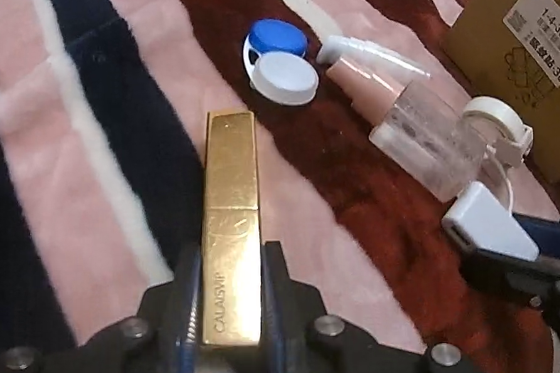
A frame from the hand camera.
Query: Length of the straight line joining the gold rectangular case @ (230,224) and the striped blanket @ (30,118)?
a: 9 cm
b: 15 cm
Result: a
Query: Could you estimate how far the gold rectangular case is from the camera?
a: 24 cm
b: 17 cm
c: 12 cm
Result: c
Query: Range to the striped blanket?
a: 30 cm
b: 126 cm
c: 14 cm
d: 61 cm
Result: c
